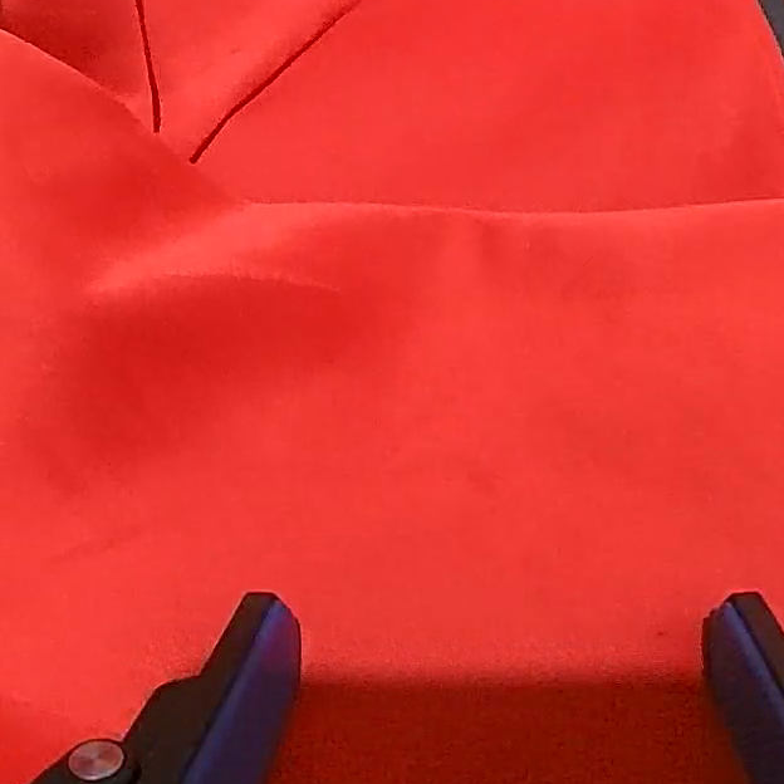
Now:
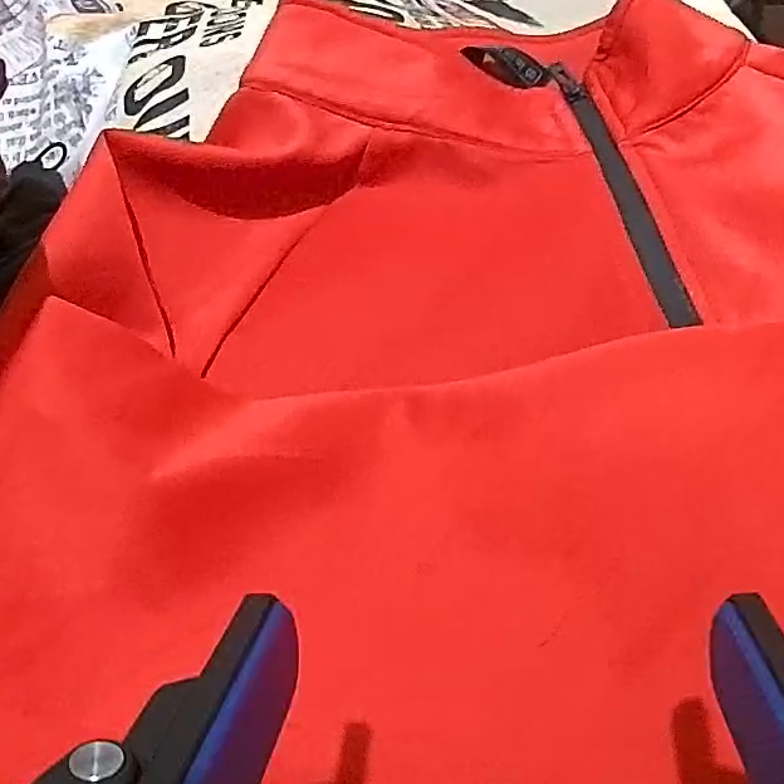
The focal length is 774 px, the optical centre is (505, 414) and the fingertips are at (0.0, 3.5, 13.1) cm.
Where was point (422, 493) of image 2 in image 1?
[490, 364]
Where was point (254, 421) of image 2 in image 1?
[253, 230]
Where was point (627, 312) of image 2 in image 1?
out of view
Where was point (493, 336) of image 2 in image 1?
[606, 162]
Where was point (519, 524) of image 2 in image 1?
[607, 419]
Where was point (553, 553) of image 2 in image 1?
[644, 462]
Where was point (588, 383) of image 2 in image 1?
[725, 250]
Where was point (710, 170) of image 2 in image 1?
out of view
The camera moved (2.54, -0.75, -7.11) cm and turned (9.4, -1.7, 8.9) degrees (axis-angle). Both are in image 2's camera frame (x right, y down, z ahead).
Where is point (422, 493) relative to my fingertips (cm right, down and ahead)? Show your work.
In image 1: (490, 364)
Lens distortion: small
Corrected for the turn = (490, 364) rotated by (-9.4, 1.7, -8.9) degrees = (515, 492)
Disparity in x = 515 - 422 = 93 px
Pixels from centre = 515 - 505 = 10 px
Depth = (focal length * move right - pixels from centre * move ahead) / disparity = (774 * 2.54 - 10 * (-7.11)) / 93 = (1965.96 - (-71.1)) / 93 = 2037.06 / 93 = 21.9 cm
Right of the camera = (x - centre x) * depth / focal length = (422 - 505) * 21.9 / 774 = -2.3 cm
Down from the camera = (y - centre y) * depth / focal length = (493 - 414) * 21.9 / 774 = 2.2 cm
From the fingertips = (right, down, depth) - fingertips = (-2.3, 2.2, 21.9) - (0.0, 3.5, 13.1) = (-2.3, -1.3, 8.8) cm
Is that point where the fingertips would close? no
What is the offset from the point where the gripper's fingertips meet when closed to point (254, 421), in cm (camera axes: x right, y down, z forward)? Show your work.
In image 1: (253, 230)
Lens distortion: too large to triangulate
Depth ≈ 23.1 cm
Right of the camera ≈ -7.8 cm
Down from the camera ≈ 0.2 cm
From the fingertips = (right, down, depth) - fingertips = (-7.8, 0.2, 23.1) - (0.0, 3.5, 13.1) = (-7.8, -3.3, 10.0) cm
Is that point where the fingertips would close? no
